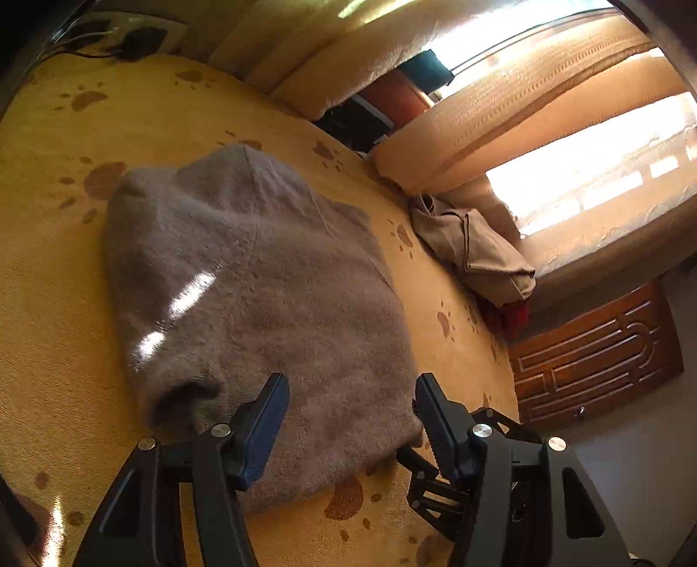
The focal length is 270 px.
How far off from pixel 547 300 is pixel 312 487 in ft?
3.37

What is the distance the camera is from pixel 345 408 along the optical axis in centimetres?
16.3

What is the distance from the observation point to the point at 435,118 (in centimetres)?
29.0

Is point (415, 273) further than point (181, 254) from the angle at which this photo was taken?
Yes

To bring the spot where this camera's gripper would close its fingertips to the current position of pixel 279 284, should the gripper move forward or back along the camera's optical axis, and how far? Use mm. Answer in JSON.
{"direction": "forward", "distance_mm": 31}

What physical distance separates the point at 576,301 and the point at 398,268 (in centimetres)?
95.0

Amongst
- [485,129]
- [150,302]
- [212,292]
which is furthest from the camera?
[485,129]

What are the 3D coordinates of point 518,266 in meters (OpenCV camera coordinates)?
(0.353, -0.084, 0.482)

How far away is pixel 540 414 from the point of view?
1596 millimetres

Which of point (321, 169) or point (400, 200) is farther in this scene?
point (400, 200)

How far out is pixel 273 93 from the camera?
0.28m

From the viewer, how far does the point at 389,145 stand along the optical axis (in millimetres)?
344

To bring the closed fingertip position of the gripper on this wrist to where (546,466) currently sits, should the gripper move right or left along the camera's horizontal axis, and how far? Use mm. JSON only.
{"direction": "right", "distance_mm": 60}

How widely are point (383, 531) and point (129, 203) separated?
29.5 centimetres

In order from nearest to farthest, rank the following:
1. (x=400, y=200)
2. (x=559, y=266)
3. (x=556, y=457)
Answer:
(x=556, y=457)
(x=400, y=200)
(x=559, y=266)

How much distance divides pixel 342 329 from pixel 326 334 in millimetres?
16

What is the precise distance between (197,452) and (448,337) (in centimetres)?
35.8

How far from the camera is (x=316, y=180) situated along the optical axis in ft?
0.90

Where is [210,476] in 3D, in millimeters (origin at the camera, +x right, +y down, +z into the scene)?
(-37, 45, 54)

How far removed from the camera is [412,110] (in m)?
0.35

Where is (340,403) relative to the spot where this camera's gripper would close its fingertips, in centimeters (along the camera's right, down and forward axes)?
(-0.6, 2.6, 3.1)

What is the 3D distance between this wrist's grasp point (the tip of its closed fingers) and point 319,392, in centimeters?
3.4

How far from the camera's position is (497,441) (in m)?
0.07

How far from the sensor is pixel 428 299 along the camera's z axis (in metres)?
0.36

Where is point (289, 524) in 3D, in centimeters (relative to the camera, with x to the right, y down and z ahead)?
(-3.8, 13.5, 12.3)

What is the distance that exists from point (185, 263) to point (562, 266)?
81.1 cm
